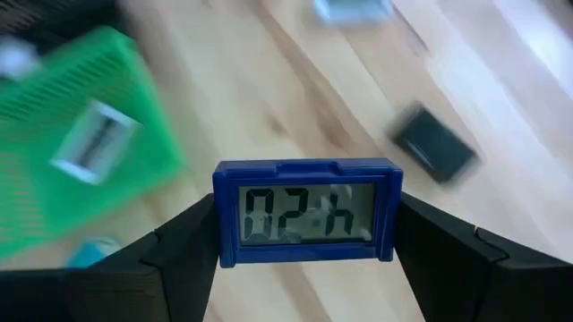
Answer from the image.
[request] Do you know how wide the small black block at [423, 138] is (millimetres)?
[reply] 34 millimetres
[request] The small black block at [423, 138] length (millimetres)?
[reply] 55 millimetres
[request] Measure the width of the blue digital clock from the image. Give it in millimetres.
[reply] 34 millimetres
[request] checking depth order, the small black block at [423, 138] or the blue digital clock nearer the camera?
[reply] the blue digital clock
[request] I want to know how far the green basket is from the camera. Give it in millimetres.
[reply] 222 millimetres
